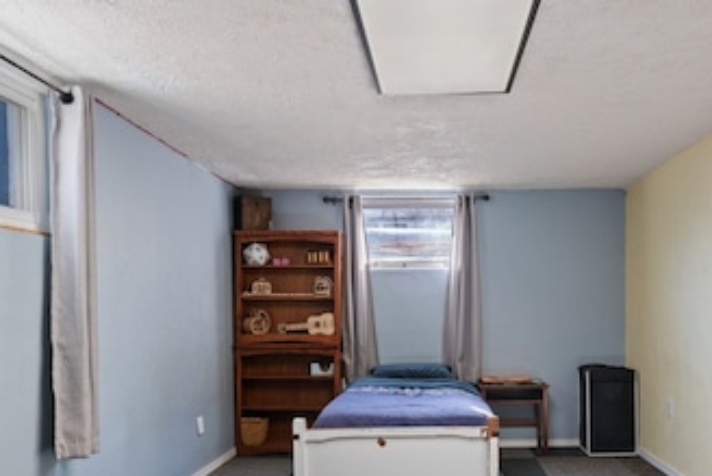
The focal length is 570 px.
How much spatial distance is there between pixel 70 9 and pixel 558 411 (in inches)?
160

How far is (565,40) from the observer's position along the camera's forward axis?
2.14 metres

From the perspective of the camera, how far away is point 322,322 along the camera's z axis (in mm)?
4602

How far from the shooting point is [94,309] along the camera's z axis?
2.64 meters

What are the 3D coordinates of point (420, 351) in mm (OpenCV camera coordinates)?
(553, 966, 4724)

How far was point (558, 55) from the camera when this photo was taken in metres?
2.26

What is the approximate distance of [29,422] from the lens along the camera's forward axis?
2344 millimetres

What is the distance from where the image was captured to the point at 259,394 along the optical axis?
4.63 meters

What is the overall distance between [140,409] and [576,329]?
3294 mm

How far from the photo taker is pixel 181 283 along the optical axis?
150 inches

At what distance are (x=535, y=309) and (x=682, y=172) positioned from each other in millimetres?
1594

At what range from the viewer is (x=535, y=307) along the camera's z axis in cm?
461

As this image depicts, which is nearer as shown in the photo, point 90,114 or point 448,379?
point 90,114

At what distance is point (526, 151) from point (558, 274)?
148cm

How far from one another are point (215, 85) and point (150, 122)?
0.74 metres

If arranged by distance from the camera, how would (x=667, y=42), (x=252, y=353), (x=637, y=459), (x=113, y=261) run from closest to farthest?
(x=667, y=42), (x=113, y=261), (x=637, y=459), (x=252, y=353)

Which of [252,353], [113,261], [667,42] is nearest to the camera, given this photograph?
[667,42]

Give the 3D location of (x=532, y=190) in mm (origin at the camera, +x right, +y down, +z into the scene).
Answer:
(1485, -378, 4716)

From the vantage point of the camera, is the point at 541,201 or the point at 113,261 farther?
the point at 541,201

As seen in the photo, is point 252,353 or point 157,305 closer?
point 157,305

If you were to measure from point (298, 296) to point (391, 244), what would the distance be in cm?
90

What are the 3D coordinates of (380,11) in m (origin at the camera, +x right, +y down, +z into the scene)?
(0.10, -0.71, 1.99)

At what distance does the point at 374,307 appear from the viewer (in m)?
4.83
